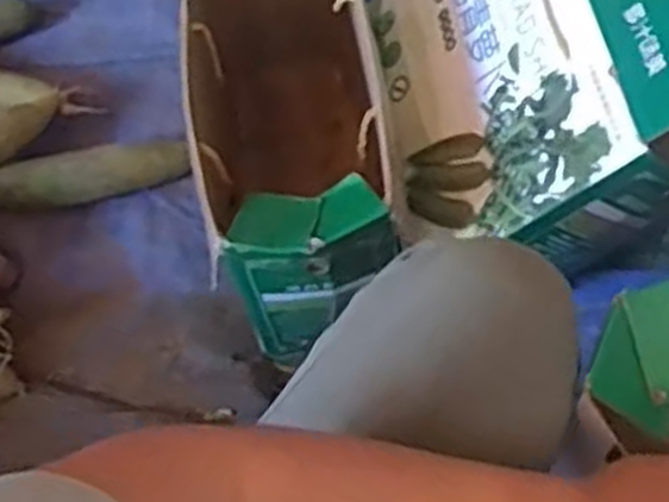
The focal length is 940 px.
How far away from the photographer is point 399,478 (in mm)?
434

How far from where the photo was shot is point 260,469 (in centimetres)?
38.2

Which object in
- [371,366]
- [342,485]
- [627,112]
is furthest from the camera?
[627,112]

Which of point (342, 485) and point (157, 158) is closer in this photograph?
point (342, 485)

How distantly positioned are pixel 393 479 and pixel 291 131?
0.683 meters

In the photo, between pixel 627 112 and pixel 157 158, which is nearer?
pixel 627 112

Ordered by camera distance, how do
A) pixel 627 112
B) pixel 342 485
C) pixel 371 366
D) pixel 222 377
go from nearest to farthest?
pixel 342 485
pixel 371 366
pixel 627 112
pixel 222 377

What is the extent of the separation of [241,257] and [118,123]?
16.40 inches

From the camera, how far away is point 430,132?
873 millimetres

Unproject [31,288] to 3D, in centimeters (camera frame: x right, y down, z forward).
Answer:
(-29.8, 3.5, 97.3)

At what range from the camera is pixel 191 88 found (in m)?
0.774

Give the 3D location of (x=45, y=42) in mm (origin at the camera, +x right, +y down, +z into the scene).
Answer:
(-326, -239, 1088)

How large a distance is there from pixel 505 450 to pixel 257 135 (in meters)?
0.596

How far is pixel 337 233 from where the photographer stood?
727 millimetres

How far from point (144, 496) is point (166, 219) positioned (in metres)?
0.672

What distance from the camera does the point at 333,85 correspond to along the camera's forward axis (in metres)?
1.102

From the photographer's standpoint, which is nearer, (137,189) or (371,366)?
(371,366)

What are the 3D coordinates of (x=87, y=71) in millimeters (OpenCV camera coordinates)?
(-278, -204, 1082)

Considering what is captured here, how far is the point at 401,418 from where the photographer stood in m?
0.525

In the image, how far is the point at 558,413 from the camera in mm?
555

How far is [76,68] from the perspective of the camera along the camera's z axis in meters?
1.075

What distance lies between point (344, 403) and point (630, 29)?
410mm
